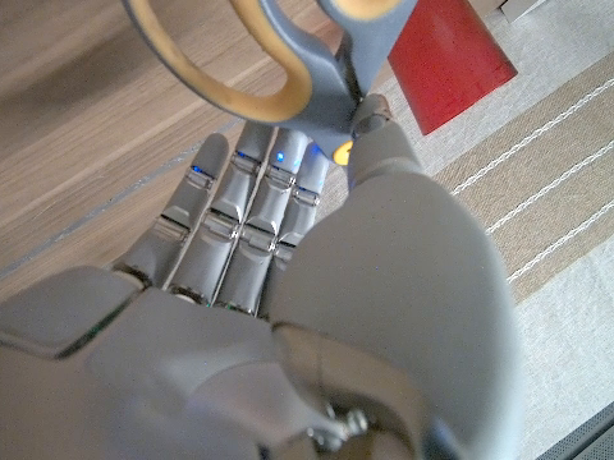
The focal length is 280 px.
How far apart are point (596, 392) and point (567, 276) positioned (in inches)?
9.64

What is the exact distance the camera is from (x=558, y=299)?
69.2 cm

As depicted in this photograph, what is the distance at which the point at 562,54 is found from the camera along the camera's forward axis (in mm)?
725

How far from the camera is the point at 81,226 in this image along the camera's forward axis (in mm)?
304

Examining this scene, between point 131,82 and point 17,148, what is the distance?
0.08 metres

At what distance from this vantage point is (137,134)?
22.7cm

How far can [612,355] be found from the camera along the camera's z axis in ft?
2.32

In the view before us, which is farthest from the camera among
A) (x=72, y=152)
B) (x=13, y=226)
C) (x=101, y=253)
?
(x=101, y=253)

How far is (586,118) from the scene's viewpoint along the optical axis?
72.4cm

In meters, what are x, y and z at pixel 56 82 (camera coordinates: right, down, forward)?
(-0.135, -0.074, 0.141)

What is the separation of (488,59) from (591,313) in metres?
0.73

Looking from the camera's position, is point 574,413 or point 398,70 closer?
point 398,70

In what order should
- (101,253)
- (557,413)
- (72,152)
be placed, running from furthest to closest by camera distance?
(557,413), (101,253), (72,152)

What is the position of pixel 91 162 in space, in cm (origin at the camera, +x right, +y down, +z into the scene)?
(-18.0, -5.2, 21.9)

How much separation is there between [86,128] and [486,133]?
0.75 meters

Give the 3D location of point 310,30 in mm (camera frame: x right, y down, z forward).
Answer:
(1, -166, 265)

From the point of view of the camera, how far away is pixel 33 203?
0.21 meters

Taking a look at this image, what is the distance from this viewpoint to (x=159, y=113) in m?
0.22

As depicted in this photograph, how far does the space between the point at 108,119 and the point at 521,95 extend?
82.4cm

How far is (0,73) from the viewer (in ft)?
0.39

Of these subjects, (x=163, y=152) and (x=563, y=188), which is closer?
(x=163, y=152)

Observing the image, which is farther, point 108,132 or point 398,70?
point 398,70

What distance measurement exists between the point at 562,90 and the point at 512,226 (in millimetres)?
308
